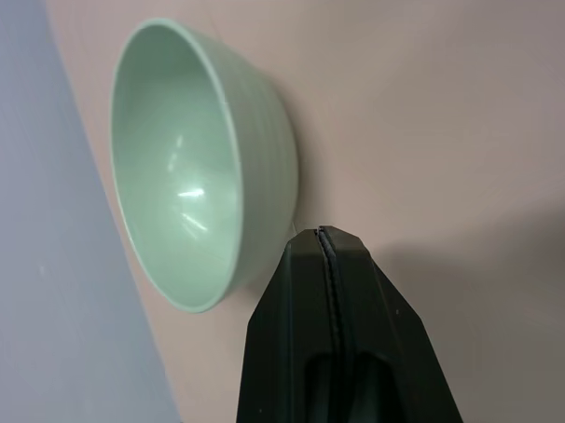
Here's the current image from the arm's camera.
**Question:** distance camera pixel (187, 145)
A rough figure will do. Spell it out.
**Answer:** nine inches

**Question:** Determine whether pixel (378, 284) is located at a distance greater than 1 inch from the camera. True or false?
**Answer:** true

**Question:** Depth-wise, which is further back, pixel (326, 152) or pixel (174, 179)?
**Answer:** pixel (174, 179)

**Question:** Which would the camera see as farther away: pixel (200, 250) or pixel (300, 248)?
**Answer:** pixel (200, 250)

